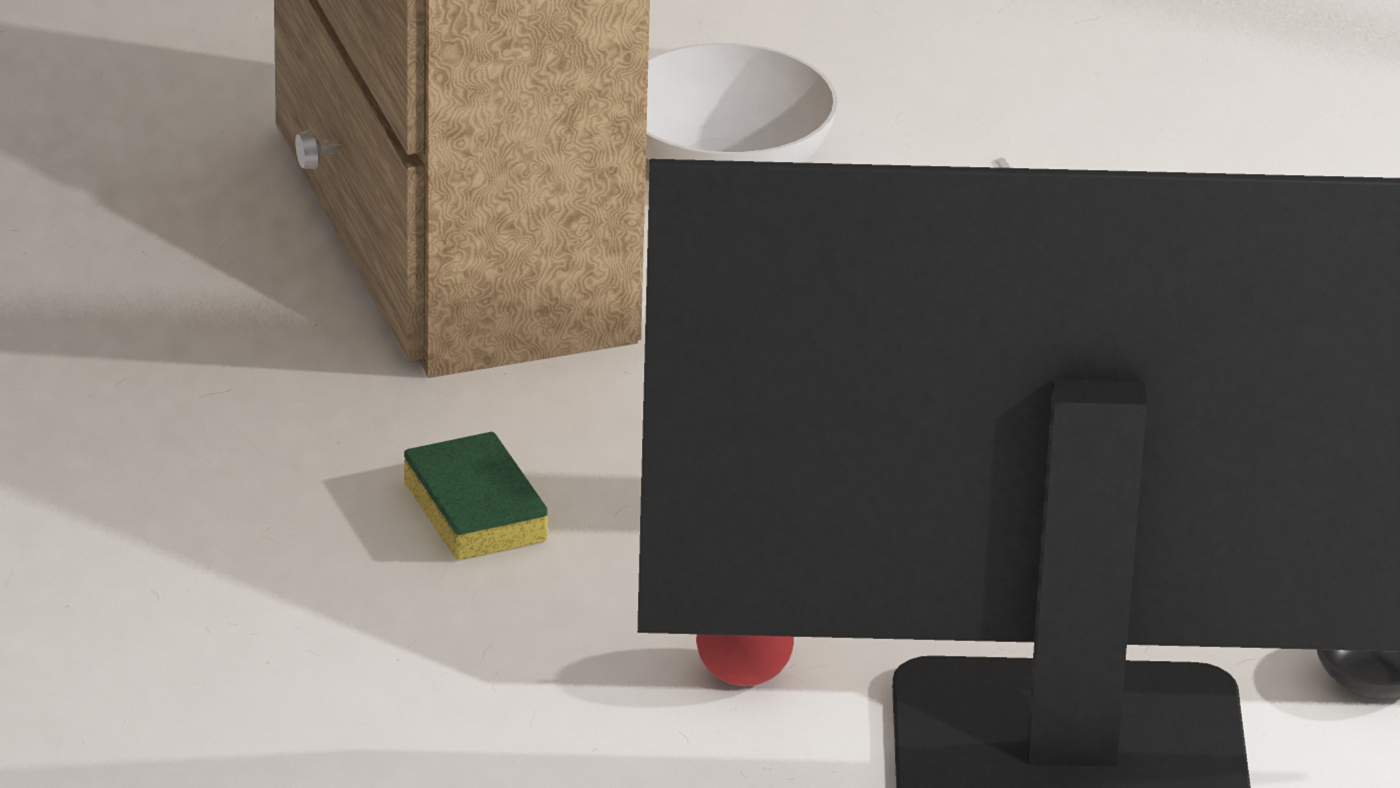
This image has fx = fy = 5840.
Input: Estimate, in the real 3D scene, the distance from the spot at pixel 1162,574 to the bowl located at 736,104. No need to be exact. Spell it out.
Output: Eighty-one centimetres.
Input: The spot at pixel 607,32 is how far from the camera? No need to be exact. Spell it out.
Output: Three hundred ninety centimetres.
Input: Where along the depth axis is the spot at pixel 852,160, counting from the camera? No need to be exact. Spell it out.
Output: Four hundred twenty-six centimetres.
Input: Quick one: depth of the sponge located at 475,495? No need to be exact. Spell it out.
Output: Three hundred eighty-three centimetres.
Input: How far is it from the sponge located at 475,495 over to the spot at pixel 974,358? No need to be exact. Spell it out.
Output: Forty-seven centimetres.
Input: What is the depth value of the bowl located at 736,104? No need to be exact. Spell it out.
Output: Four hundred twenty-nine centimetres.
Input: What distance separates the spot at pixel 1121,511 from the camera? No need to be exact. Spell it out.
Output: Three hundred fifty-three centimetres.
